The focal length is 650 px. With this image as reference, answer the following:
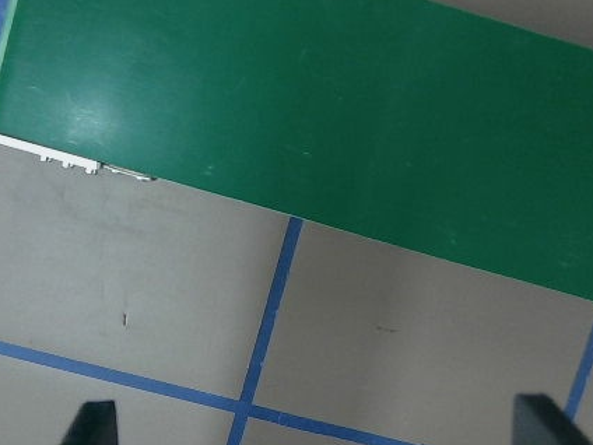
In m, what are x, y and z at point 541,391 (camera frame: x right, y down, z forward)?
(0.185, 0.127, 0.510)

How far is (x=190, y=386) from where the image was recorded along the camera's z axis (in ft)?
1.615

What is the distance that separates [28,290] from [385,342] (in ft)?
0.874

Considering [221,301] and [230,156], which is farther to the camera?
[221,301]

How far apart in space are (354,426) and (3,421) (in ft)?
0.868

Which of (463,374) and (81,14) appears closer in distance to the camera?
(81,14)

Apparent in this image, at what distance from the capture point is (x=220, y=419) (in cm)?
49.8

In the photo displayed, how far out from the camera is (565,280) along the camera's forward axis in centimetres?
41.9

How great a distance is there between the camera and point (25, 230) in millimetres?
462

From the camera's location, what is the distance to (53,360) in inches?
18.96

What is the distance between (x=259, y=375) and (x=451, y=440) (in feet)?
0.508

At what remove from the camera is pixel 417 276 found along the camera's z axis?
0.487 meters

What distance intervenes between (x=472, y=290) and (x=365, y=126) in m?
0.171

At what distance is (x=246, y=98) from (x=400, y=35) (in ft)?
0.327

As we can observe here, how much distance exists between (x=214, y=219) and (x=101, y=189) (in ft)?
0.277

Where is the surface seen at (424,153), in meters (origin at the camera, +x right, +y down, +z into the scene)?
(0.078, -0.043, 0.398)

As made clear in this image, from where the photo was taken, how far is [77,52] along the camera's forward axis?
1.229 feet

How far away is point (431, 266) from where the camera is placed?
48.6 cm

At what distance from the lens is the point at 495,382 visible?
506 mm

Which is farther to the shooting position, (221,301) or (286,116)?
(221,301)

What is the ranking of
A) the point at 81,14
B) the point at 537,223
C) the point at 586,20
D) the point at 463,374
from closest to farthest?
the point at 81,14 < the point at 537,223 < the point at 586,20 < the point at 463,374

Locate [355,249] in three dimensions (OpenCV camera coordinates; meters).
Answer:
(0.043, 0.020, 0.481)

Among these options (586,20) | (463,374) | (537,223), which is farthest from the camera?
(463,374)
